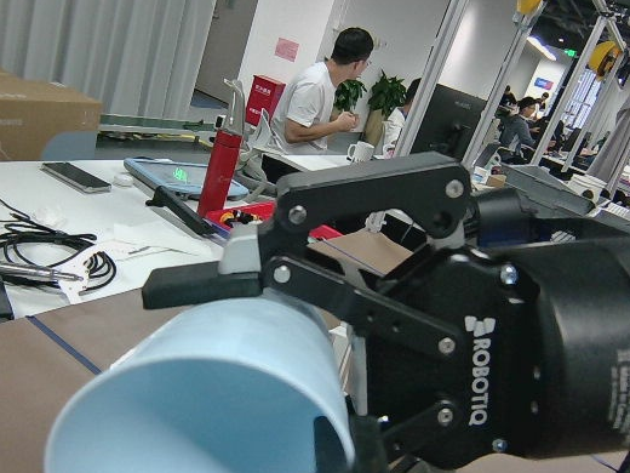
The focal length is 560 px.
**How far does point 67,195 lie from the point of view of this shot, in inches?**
About 49.1 in

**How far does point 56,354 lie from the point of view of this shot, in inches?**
About 25.4 in

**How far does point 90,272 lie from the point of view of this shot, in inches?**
About 36.6 in

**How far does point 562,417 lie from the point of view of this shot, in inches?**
About 6.6 in

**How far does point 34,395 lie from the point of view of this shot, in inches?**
About 22.7 in

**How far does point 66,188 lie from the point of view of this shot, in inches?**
About 50.4 in

